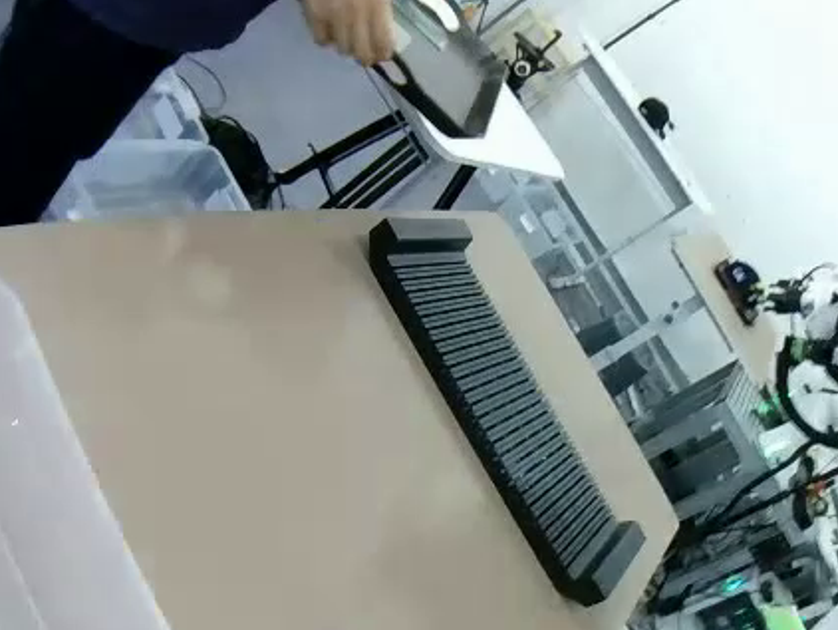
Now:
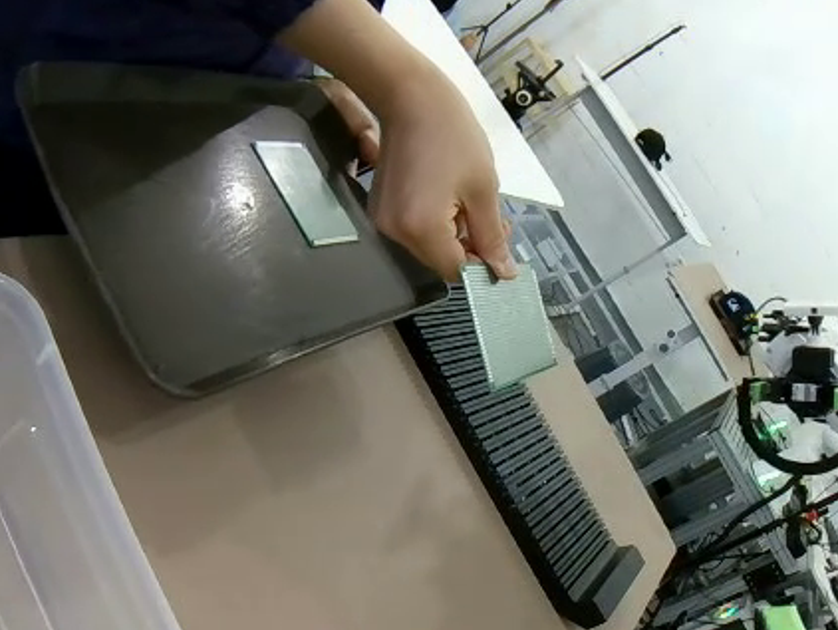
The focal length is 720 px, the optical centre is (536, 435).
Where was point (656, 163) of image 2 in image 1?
[660, 132]
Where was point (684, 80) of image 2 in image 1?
[686, 49]
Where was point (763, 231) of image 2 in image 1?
[768, 200]
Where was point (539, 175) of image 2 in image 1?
[539, 146]
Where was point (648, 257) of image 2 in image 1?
[652, 226]
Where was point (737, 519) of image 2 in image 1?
[744, 491]
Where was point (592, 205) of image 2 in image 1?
[595, 175]
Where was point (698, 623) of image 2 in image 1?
[704, 595]
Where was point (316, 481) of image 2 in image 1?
[309, 465]
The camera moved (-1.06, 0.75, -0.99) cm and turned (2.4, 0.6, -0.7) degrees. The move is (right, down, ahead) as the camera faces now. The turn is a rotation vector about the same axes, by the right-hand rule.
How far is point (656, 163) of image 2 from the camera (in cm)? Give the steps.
Same point in image 1: (660, 132)
Lens distortion: too large to triangulate
Depth by eye ≈ 328.7 cm
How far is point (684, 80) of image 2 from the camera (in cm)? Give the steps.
Same point in image 1: (686, 49)
Lens distortion: too large to triangulate
Depth by eye ≈ 382.1 cm
